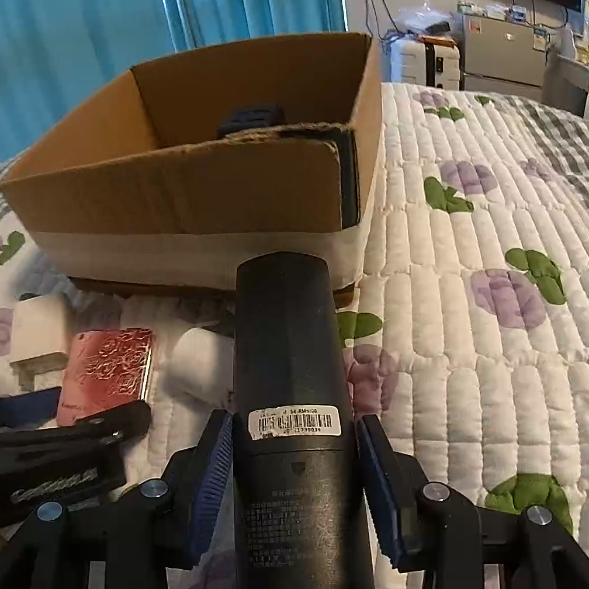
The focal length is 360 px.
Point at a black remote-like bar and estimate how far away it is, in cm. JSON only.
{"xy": [290, 403], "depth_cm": 11.0}
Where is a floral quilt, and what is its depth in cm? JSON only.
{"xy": [501, 315], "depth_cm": 16.0}
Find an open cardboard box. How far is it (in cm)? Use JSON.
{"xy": [203, 198], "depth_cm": 14.3}
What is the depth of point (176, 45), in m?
1.474
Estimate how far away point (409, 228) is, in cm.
21.6
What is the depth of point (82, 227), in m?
0.169
